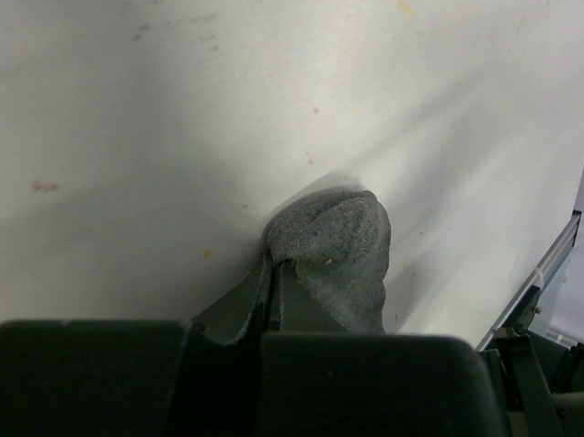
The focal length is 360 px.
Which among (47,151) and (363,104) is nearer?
(47,151)

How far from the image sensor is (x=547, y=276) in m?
0.560

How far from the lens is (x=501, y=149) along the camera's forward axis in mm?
289

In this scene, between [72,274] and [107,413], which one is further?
[72,274]

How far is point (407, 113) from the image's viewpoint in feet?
0.617

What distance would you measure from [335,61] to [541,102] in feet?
0.890

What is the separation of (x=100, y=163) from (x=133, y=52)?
0.103 feet

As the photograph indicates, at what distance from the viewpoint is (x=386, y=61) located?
165 millimetres

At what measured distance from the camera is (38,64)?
0.275 feet

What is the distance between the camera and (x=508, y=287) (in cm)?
43.6

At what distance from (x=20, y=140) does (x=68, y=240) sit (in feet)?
0.094

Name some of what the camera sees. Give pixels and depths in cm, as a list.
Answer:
- grey sock (334, 237): 15.1 cm

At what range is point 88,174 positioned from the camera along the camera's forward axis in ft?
0.320

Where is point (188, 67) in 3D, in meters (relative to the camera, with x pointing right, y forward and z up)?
(-0.031, 0.107, 0.045)

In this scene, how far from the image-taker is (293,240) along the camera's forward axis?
0.470ft

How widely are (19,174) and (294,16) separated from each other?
99 millimetres

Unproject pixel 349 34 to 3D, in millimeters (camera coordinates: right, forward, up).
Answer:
(23, 145, 75)

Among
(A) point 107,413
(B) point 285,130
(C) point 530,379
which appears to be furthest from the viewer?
(C) point 530,379
